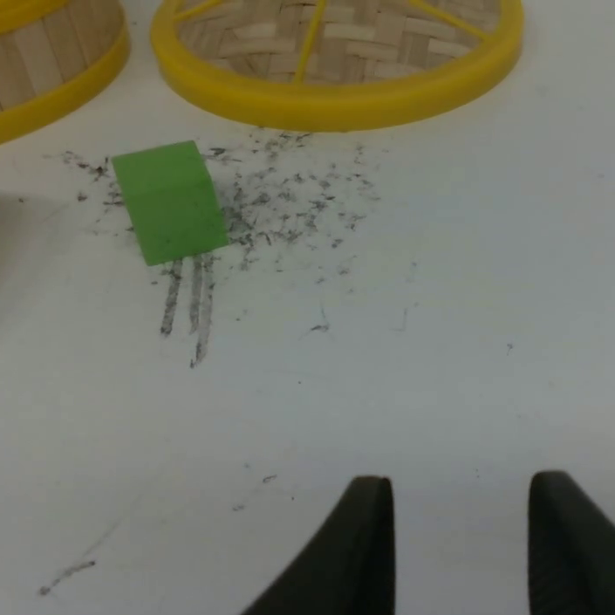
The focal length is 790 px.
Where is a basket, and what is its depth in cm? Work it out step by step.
Pixel: (287, 64)
Opposite edges: (160, 65), (513, 65)
Size in pixels = 513 - 160 = 353 px
True size ~ 16.4 cm
Depth = focal length * true size / size in pixels = 790 * 16.4 / 353 = 36.7 cm
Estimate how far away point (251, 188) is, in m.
0.33
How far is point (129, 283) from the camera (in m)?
0.29
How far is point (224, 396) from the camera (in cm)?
25.2
